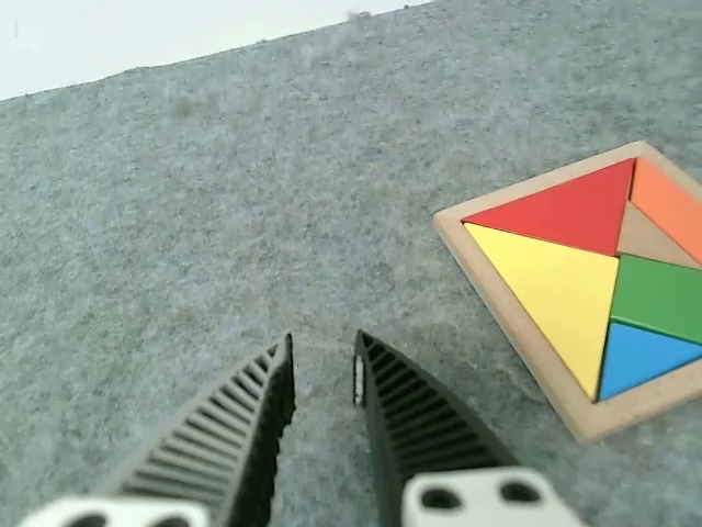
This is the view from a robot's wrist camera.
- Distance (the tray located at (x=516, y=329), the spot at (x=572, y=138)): 11.6 cm
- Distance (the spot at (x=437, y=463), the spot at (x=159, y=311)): 16.6 cm
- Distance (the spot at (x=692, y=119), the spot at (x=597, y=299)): 12.8 cm
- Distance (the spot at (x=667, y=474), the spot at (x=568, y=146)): 15.2 cm
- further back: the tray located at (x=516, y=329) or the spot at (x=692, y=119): the spot at (x=692, y=119)
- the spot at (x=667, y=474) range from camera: 16.1 cm
